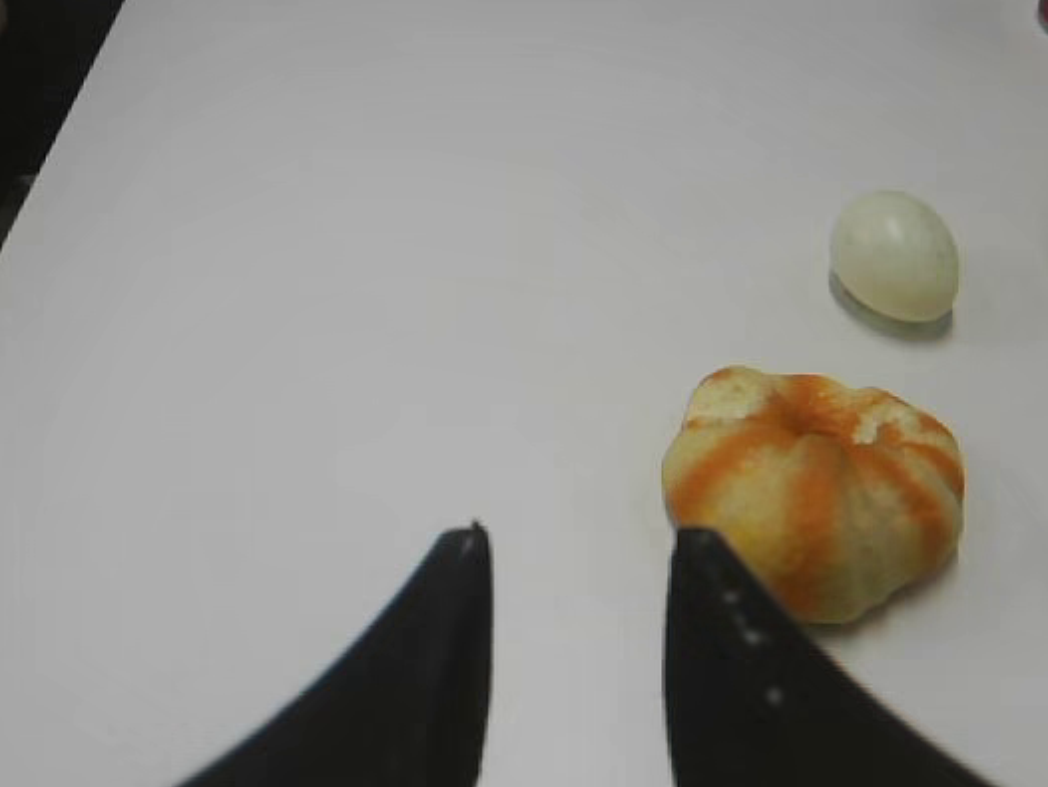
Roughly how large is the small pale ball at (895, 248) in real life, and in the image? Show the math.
Actual size ~ 5.2 cm
Edge pixels: (895, 192), (895, 325)
Size in pixels = 325 - 192 = 133 px
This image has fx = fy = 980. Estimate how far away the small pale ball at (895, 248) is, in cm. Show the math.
Depth = focal length * actual size / size in pixels = 980 * 5.2 / 133 = 38.3 cm
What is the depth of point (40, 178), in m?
0.499
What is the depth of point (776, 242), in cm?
43.1
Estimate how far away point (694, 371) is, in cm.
38.9
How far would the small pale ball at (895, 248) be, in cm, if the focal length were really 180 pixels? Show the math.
Depth = focal length * actual size / size in pixels = 180 * 5.2 / 133 = 7.0 cm
